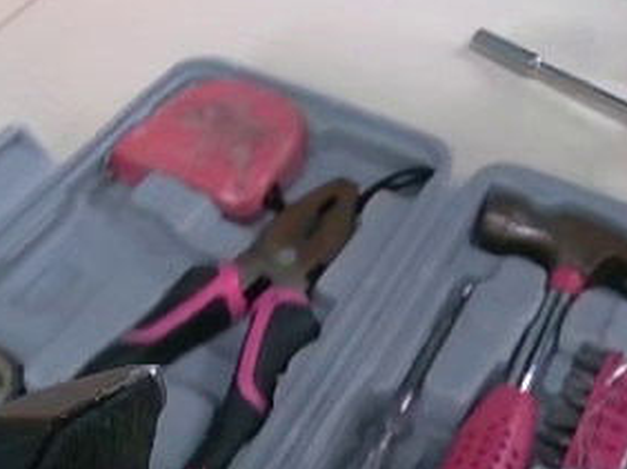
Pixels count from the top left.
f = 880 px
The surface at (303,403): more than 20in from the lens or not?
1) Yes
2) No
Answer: 2
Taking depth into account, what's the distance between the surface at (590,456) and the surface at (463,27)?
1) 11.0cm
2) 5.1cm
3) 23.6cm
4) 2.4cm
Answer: 3
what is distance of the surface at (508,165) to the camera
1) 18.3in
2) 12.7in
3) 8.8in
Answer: 2
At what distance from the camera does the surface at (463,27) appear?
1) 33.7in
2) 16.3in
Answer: 2
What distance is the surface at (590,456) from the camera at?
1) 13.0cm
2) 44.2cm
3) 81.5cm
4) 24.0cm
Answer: 4
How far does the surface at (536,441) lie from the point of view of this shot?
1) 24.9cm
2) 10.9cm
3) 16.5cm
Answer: 1
